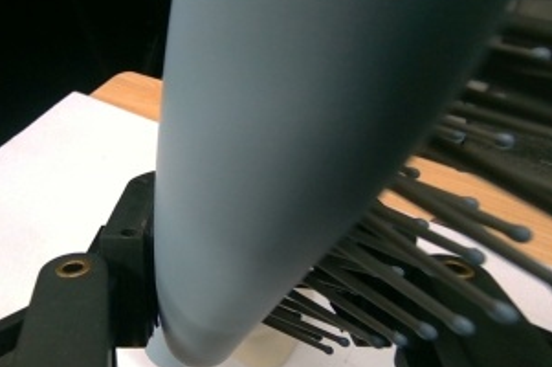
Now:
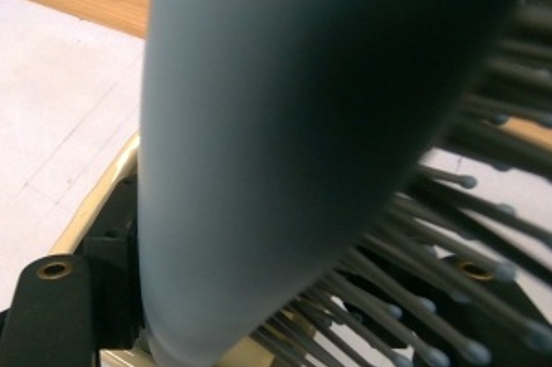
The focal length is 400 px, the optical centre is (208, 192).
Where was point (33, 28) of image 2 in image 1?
[128, 129]
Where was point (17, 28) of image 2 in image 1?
[117, 128]
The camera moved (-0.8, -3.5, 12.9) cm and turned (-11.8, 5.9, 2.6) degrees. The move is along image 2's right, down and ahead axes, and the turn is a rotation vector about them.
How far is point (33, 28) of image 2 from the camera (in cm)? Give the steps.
Match in image 1: (128, 129)
Lens distortion: small
With the camera's turn undone = (128, 129) rotated by (11.8, -5.9, -2.6) degrees = (73, 42)
Disparity in x = 73 - 33 = 40 px
Pixels from centre = 73 - 208 = -135 px
Depth = (focal length · move right - pixels from centre · move ahead) / disparity = (400 · (-0.8) - (-135) · 12.9) / 40 = (-320 - (-1741.5)) / 40 = 1421.5 / 40 = 35.5 cm
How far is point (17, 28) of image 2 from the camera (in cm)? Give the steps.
Match in image 1: (117, 128)
Lens distortion: small
With the camera's turn undone = (117, 128) rotated by (11.8, -5.9, -2.6) degrees = (61, 41)
Disparity in x = 61 - 17 = 44 px
Pixels from centre = 61 - 208 = -147 px
Depth = (focal length · move right - pixels from centre · move ahead) / disparity = (400 · (-0.8) - (-147) · 12.9) / 44 = (-320 - (-1896.3)) / 44 = 1576.3 / 44 = 35.8 cm
